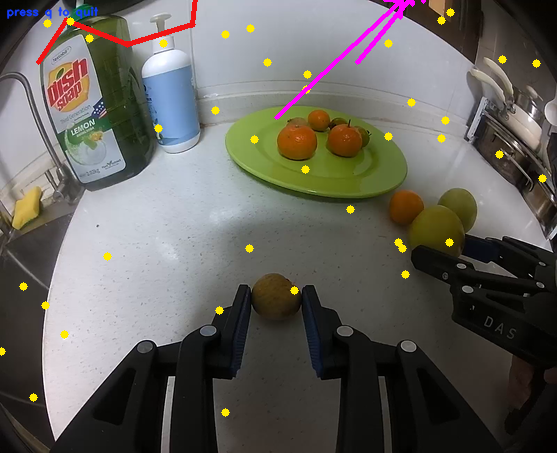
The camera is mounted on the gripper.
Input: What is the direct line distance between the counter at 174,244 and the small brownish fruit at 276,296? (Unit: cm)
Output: around 9.8 centimetres
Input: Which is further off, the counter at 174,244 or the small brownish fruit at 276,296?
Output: the counter
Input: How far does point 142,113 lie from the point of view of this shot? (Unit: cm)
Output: around 19.8 centimetres
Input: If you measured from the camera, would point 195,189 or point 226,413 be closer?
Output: point 226,413
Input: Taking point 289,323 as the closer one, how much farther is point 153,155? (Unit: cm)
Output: around 11.9 centimetres
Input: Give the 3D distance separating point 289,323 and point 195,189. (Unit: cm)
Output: around 15.2 centimetres
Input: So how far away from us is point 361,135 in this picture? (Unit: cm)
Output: around 21.8 centimetres
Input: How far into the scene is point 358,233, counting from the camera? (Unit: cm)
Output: around 17.0 centimetres
